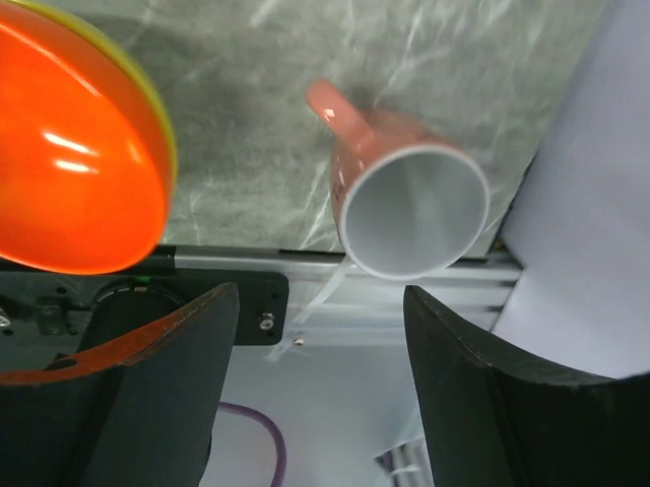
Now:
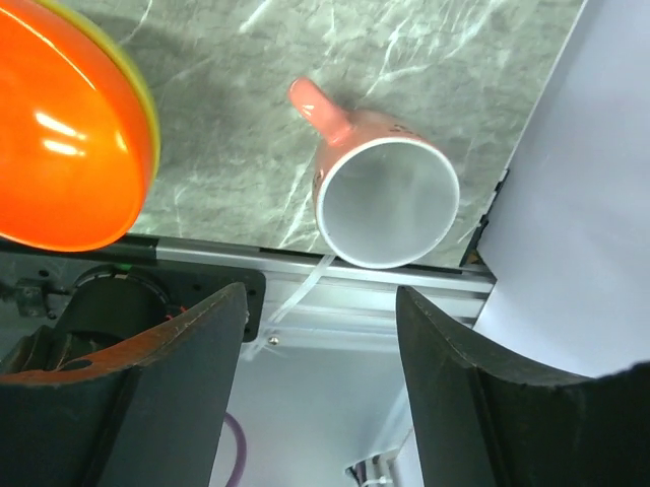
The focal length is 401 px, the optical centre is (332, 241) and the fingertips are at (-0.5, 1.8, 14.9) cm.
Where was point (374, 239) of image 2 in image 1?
[399, 251]
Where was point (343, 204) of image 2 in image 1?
[367, 217]
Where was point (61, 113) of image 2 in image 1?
[70, 129]
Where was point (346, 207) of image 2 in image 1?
[370, 219]
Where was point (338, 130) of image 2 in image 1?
[361, 137]
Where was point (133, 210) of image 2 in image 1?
[156, 227]
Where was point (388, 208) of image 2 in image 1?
[414, 218]
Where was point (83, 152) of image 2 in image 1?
[97, 169]
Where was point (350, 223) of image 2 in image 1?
[375, 237]
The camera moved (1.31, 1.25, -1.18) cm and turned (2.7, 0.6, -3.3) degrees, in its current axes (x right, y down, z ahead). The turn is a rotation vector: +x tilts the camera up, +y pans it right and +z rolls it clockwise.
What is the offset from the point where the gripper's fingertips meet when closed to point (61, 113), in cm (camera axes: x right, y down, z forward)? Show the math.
Match in image 1: (70, 129)
Lens distortion: small
With the camera's turn undone = (70, 129) rotated by (-2.7, -0.6, 3.3) degrees = (74, 134)
Disparity in y = 134 - 113 = 21 px
Pixels from centre = 134 - 241 = -107 px
Depth = (focal length · move down - pixels from centre · move ahead) / disparity = (401 · 1.25 - (-107) · (-1.18)) / 21 = (501.25 - 126.26) / 21 = 374.99 / 21 = 17.9 cm
Right of the camera ≈ -12.3 cm
Down from the camera ≈ -5.8 cm
Offset = (right, down, depth) - fingertips = (-12.3, -5.8, 17.9) - (-0.5, 1.8, 14.9) = (-11.8, -7.6, 3.0) cm
Is that point where the fingertips would close? no
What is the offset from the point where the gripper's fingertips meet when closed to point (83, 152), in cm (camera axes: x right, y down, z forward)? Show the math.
Match in image 1: (97, 169)
Lens distortion: small
With the camera's turn undone = (97, 169) rotated by (-2.7, -0.6, 3.3) degrees = (97, 175)
Disparity in y = 175 - 152 = 23 px
Pixels from centre = 175 - 241 = -66 px
Depth = (focal length · move down - pixels from centre · move ahead) / disparity = (401 · 1.25 - (-66) · (-1.18)) / 23 = (501.25 - 77.88) / 23 = 423.37 / 23 = 18.4 cm
Right of the camera ≈ -11.6 cm
Down from the camera ≈ -4.1 cm
Offset = (right, down, depth) - fingertips = (-11.6, -4.1, 18.4) - (-0.5, 1.8, 14.9) = (-11.1, -5.9, 3.5) cm
Is that point where the fingertips would close? no
